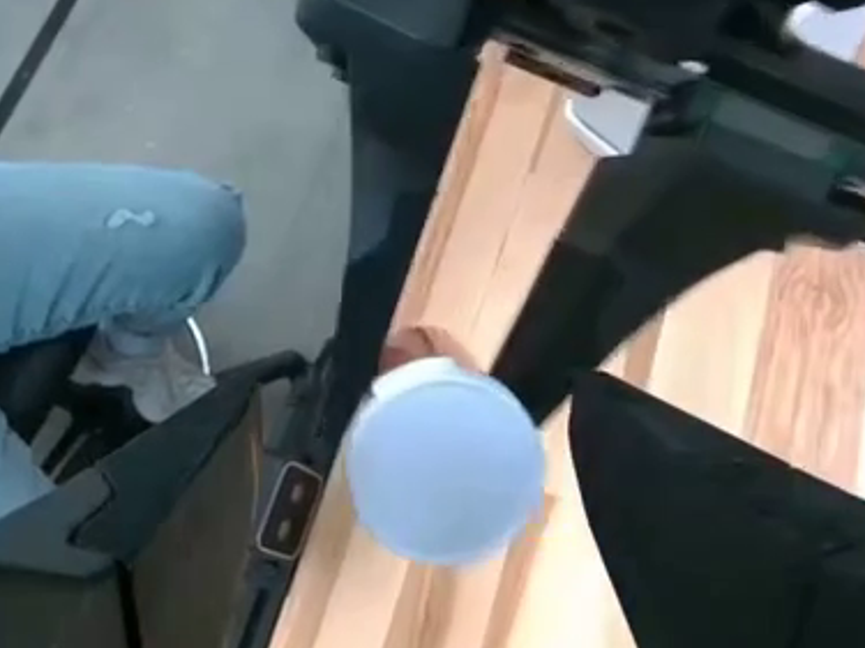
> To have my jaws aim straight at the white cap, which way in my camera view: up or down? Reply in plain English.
Down in the wrist-cam view.
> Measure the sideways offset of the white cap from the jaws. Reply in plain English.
Roughly 4 mm to the right.
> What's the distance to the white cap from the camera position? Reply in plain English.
Approximately 117 mm.
